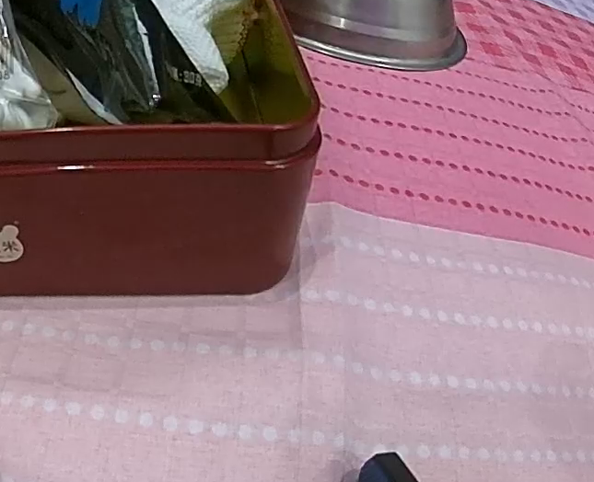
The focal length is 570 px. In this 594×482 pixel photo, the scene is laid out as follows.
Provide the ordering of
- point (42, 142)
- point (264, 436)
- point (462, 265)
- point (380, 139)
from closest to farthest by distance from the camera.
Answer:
point (42, 142) < point (264, 436) < point (462, 265) < point (380, 139)

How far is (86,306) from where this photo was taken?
0.14 metres

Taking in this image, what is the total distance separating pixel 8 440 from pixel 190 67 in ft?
0.32

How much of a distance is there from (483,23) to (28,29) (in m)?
0.28

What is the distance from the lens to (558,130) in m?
0.25

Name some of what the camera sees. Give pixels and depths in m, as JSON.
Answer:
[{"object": "dark red BAMI tin", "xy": [4, 235], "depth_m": 0.116}, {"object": "white cloth", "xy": [196, 5], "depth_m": 0.155}]

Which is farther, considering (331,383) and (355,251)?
(355,251)

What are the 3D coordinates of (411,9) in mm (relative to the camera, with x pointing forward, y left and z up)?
(253, -59, 110)

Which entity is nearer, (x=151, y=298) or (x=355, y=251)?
(x=151, y=298)

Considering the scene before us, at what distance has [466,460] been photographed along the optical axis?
127 mm

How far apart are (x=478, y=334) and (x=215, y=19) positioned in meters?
0.12

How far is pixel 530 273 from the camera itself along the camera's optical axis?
0.18m

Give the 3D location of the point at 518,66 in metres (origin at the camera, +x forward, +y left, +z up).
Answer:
(0.292, -0.128, 0.098)

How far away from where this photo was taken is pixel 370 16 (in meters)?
0.25

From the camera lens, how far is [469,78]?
0.26 metres

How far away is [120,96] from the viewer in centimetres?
13.3

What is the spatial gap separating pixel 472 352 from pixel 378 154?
0.269ft

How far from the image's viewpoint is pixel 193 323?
13.8 centimetres
